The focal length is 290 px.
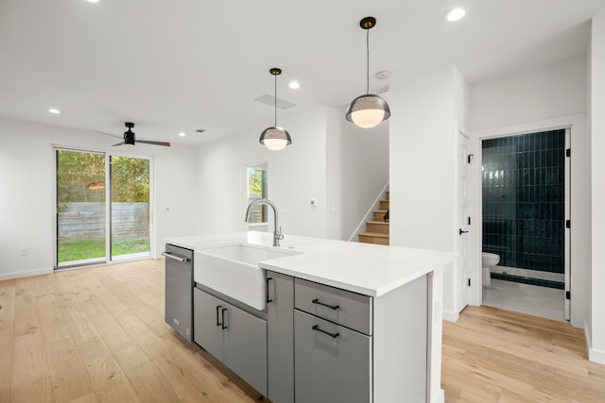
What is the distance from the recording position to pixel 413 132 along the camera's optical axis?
3.33 meters

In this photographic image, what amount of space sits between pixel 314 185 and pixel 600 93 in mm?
3157

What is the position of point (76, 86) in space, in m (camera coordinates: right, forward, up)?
(-2.73, 3.52, 1.39)

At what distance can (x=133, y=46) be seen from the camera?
8.72 ft

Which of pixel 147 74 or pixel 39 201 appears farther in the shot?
pixel 39 201

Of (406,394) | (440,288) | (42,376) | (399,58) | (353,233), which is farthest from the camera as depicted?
(353,233)

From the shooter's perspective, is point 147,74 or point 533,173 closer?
point 147,74

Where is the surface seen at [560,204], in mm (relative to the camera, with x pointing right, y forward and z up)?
(4145, 4707, -46)

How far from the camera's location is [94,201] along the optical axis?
18.9 ft

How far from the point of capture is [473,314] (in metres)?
3.25

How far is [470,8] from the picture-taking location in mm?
2156

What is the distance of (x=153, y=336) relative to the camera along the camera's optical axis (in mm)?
2748

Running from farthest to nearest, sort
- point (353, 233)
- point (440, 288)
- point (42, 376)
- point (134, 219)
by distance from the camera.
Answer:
point (134, 219), point (353, 233), point (42, 376), point (440, 288)

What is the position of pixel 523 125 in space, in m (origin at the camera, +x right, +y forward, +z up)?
(2.41, 3.20, 0.83)

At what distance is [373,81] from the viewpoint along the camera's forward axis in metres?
3.45

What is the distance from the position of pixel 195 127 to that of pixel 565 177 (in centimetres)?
553

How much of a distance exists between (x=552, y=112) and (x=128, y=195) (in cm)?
710

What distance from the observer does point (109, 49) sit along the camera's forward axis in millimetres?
2699

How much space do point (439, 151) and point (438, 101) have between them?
54 cm

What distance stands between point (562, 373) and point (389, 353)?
1.79 metres

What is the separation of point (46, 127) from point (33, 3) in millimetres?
4078

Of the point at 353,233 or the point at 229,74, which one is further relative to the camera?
the point at 353,233

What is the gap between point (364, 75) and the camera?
3.29 m
